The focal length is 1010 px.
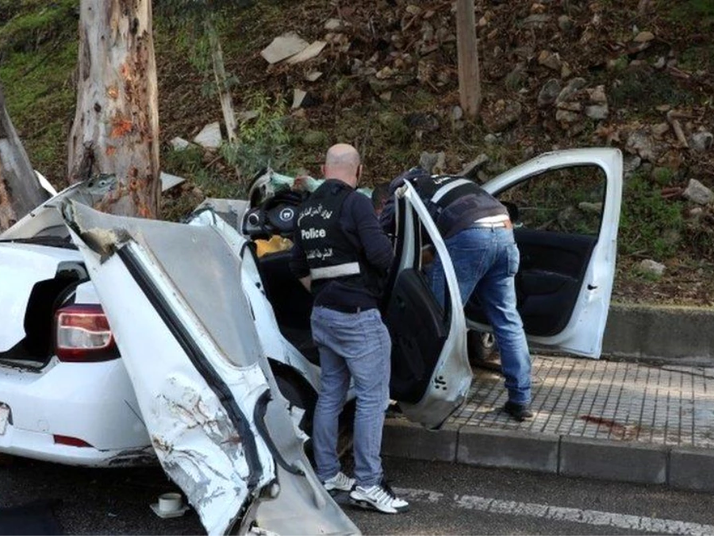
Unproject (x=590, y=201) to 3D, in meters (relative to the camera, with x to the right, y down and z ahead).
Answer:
(1.50, -0.43, 6.51)

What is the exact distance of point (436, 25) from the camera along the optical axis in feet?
38.1

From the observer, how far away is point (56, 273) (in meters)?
4.46

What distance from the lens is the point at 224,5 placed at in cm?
1006

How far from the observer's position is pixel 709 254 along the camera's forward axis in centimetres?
841

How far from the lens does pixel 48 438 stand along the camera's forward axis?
426 cm

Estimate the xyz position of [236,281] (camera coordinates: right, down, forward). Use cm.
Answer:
(-54, 6, 450)

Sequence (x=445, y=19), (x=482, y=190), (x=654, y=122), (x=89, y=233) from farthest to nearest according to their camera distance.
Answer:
(x=445, y=19), (x=654, y=122), (x=482, y=190), (x=89, y=233)

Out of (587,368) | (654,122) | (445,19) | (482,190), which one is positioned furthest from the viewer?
(445,19)

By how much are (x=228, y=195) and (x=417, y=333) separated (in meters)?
5.25

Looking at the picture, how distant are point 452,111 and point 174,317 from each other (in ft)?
22.7

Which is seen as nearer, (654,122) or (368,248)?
(368,248)

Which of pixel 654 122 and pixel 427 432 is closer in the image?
pixel 427 432

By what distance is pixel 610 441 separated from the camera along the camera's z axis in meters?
5.35

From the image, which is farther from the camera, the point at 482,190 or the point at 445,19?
the point at 445,19

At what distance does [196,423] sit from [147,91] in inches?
132

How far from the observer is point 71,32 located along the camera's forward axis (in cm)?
1491

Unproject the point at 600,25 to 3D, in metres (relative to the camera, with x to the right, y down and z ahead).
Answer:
(2.63, -2.61, 10.97)

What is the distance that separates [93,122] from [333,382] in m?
2.82

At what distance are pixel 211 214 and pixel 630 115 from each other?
6.06m

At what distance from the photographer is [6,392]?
434cm

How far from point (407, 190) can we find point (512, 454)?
1559mm

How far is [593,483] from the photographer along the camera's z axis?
17.2 feet
